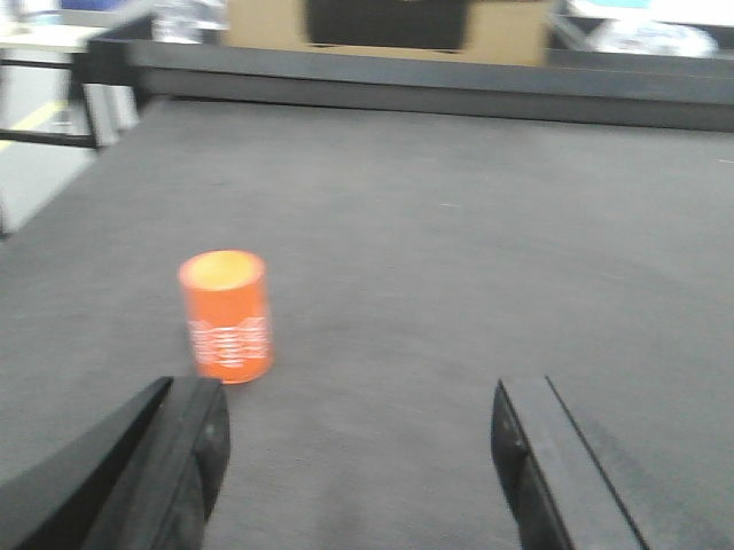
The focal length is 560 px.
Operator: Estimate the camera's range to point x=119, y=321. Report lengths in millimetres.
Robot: Point x=119, y=321 sits about 436 mm away.
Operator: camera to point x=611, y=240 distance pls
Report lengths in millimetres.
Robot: That's 567 mm.
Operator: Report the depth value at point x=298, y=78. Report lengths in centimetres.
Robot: Point x=298, y=78 sits about 82.2 cm away.
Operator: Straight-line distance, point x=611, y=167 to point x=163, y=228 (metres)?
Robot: Approximately 0.536 m.
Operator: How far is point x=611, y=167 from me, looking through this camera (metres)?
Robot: The depth is 0.713 m.
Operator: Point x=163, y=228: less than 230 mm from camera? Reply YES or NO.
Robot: NO
